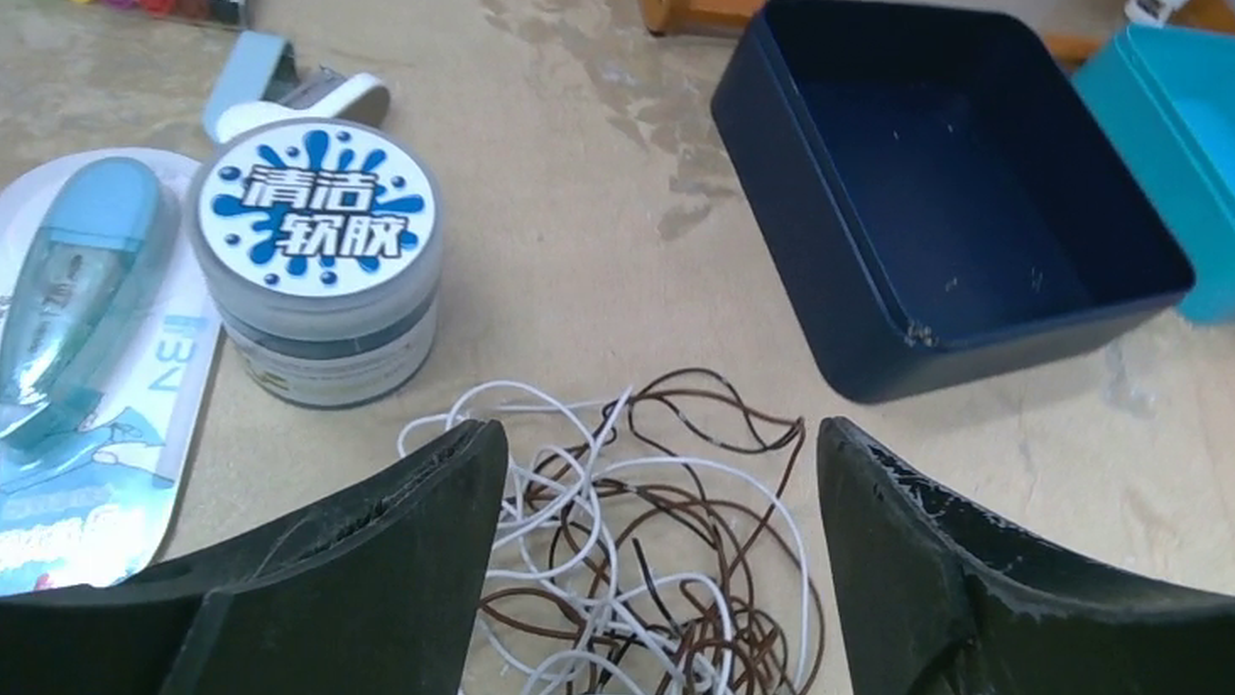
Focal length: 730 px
**Dragging the round tin at <315, 212> to the left in the image: toward the centre or away from the centre?
A) toward the centre
B) away from the centre**
B) away from the centre

**Which direction of camera yaw, left or right, would bring the dark blue tray at <977, 254> closer to the middle of the image?
A) right
B) left**
A) right

